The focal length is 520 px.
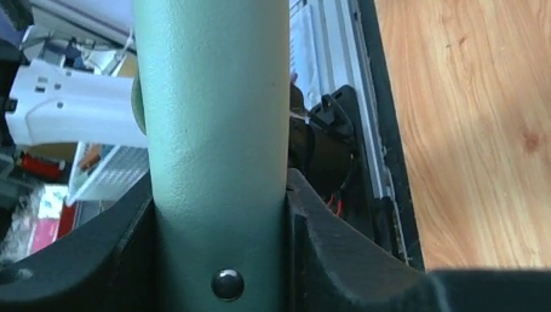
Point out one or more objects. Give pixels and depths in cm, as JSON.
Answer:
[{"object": "sage-green card holder", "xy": [213, 64], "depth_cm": 10.2}]

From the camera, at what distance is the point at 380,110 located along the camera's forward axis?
0.561 metres

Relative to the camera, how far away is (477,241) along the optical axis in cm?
41.7

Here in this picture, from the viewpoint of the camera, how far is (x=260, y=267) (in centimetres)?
11.5

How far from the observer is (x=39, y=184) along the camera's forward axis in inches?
160.38

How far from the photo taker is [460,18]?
50.1 centimetres

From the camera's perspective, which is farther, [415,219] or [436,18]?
[436,18]

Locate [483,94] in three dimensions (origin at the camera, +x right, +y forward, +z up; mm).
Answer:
(178, 453, 53)

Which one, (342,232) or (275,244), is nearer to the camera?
(342,232)

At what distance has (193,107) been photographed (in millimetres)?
104

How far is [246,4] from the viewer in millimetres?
101

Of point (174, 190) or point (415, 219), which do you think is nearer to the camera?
point (174, 190)

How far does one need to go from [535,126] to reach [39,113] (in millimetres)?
393

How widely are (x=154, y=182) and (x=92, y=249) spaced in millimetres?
30

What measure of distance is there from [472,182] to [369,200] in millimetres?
106

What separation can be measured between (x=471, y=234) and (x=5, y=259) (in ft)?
13.369

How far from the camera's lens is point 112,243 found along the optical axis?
0.088m

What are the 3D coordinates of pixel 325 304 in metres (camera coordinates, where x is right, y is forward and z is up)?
(0.007, 0.073, -0.020)
